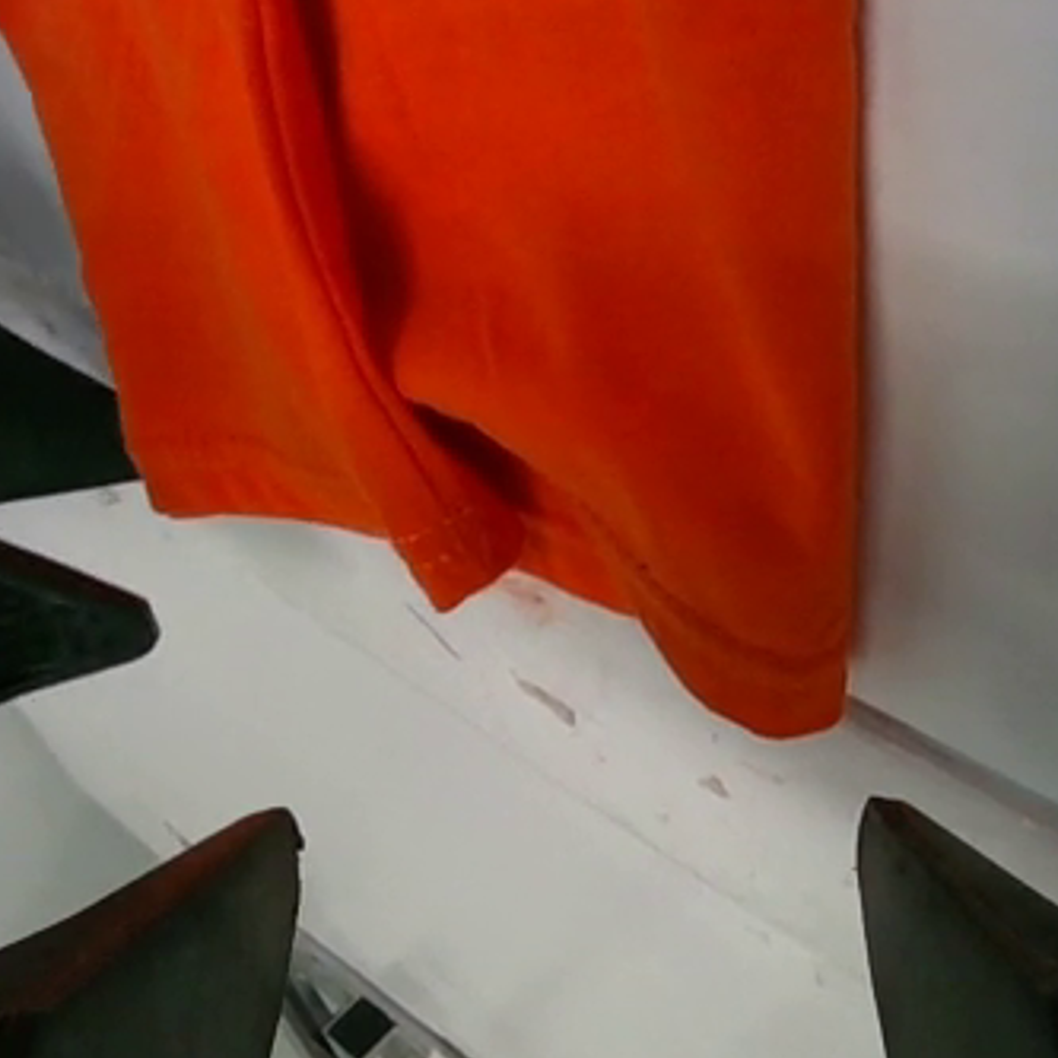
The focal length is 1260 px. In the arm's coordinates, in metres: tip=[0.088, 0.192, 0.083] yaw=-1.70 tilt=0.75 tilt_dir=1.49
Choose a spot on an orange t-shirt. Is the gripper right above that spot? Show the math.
Orange t-shirt: pixel (459, 189)
Where the gripper would land: (850, 571)
Gap right in the image ≈ -0.071 m
Gap up in the image ≈ 0.029 m
Image right, in the arm's axes = (cos(yaw), sin(yaw)) = (cos(-1.70), sin(-1.70)) = (-0.129, -0.992)
Image up, in the arm's axes = (-sin(yaw), cos(yaw)) = (0.992, -0.129)
Move = gap right · image right + gap up · image up = -0.071 · (-0.129, -0.992) + 0.029 · (0.992, -0.129) = (0.038, 0.067) m
New position = tip + move = (0.088, 0.192) + (0.038, 0.067) = (0.126, 0.259) m
Length of the move = √(0.038² + 0.067²) = 0.077 m
Lined up (within 0.02 m)? 0.077 ≥ 0.02, so no
